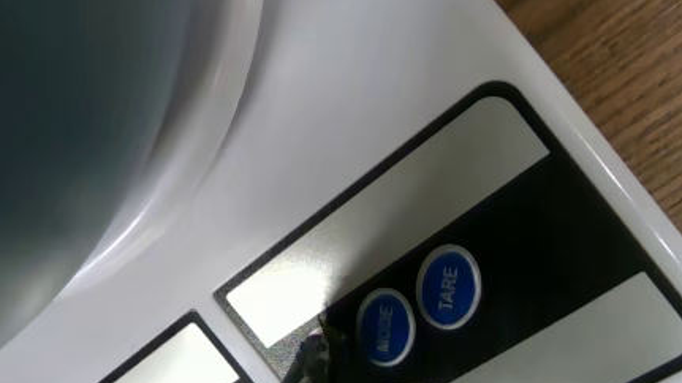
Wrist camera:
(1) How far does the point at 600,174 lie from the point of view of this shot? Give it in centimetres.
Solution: Depth: 8.0 centimetres.
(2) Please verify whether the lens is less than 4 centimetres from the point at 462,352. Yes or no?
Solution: no
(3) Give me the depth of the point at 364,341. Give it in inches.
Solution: It's 3.8 inches away.
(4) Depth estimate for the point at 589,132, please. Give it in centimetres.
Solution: Somewhere near 8.0 centimetres.
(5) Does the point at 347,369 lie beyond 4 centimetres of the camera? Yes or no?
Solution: yes
